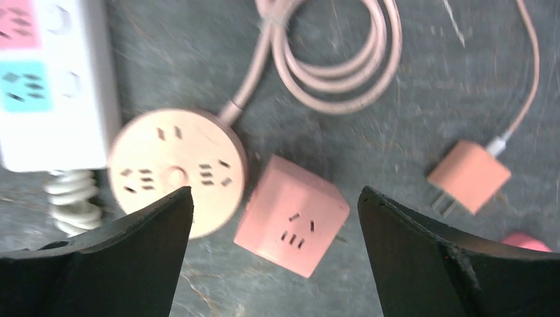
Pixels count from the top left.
- Checking: how far is point x=130, y=236 from my camera right now? A rough figure will do. Write numbers in words.
- three inches
- Please report the distance between the lens and point x=14, y=27. A rough figure will do. Write numbers in words.
- seven inches
- What's the extra depth of point x=205, y=96 beyond point x=531, y=299? A rough figure will do. Write numbers in words.
- seven inches
- Estimate the distance between the camera and point x=321, y=100. A rough figure will do. Write numbers in words.
- nine inches
